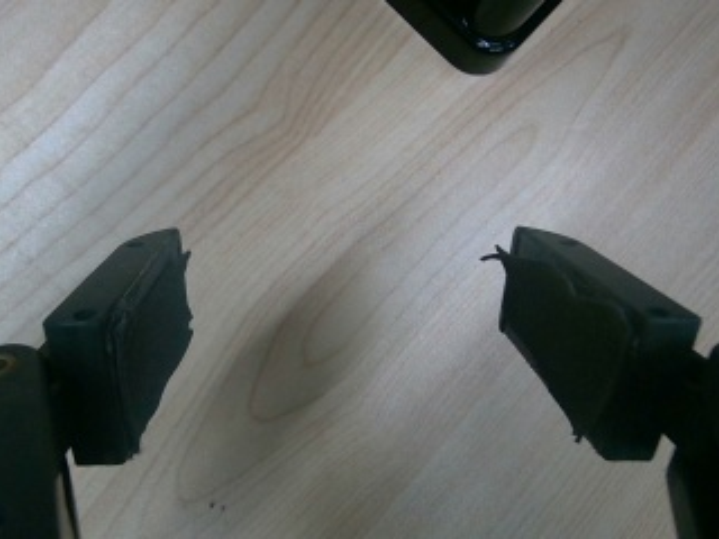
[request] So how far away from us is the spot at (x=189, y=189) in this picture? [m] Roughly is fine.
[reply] 0.14
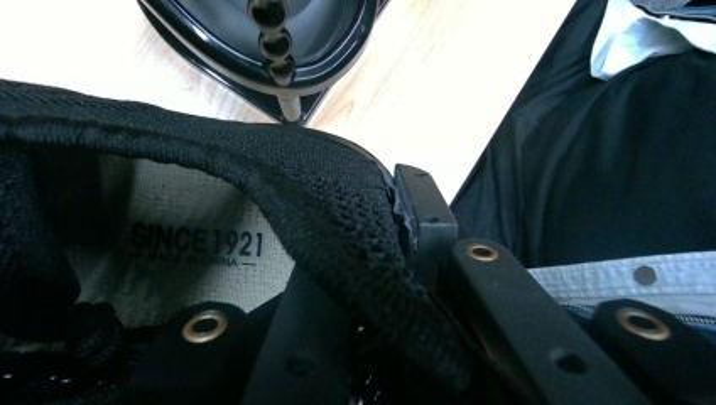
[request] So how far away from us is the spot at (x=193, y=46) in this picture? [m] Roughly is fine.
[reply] 0.19
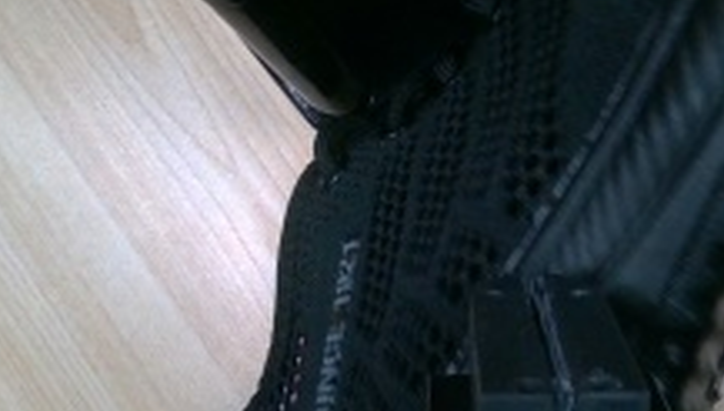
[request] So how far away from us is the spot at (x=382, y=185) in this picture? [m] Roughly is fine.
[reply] 0.16
